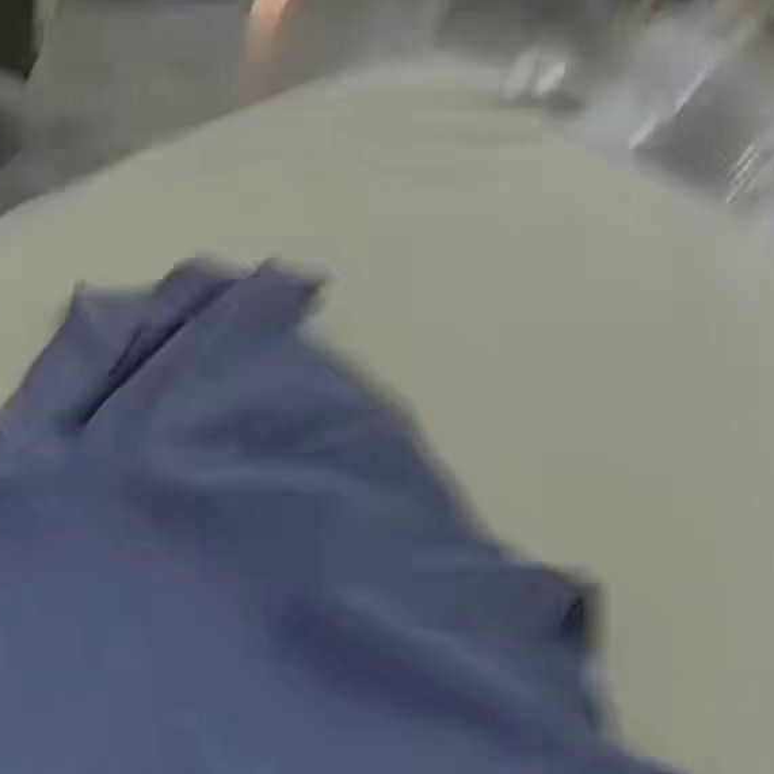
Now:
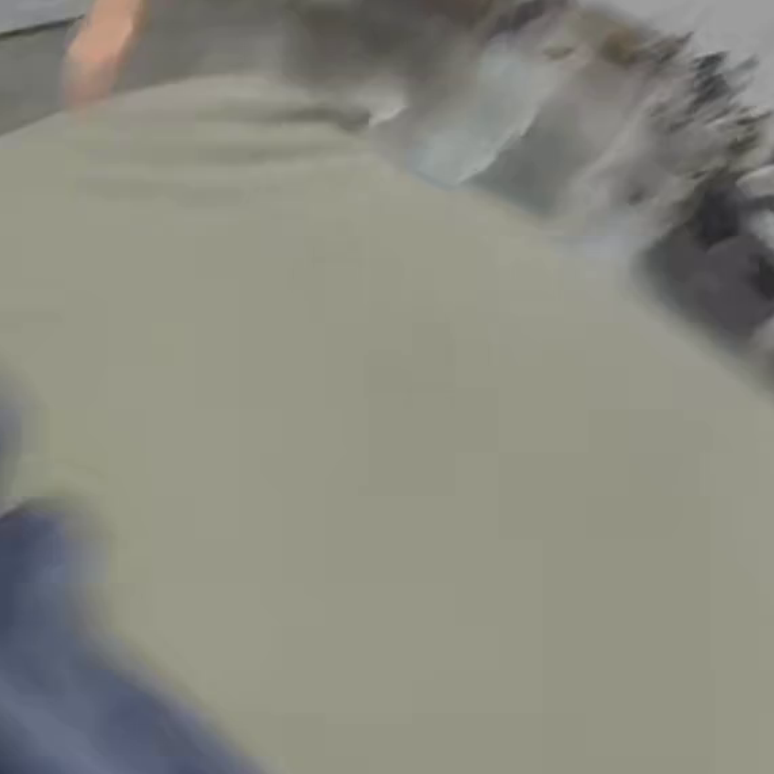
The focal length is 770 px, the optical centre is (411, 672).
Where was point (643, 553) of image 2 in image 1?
out of view
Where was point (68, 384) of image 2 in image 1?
[395, 335]
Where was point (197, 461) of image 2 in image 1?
[513, 416]
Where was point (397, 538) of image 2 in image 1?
[676, 500]
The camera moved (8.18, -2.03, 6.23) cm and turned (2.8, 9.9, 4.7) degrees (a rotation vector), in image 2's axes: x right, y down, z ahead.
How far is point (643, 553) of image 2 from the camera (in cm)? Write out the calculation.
Match in image 1: out of view, so can't triangulate
Depth ≈ 53.3 cm
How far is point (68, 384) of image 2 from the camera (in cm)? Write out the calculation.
Match in image 1: (395, 335)
Lens distortion: too large to triangulate
Depth ≈ 36.2 cm
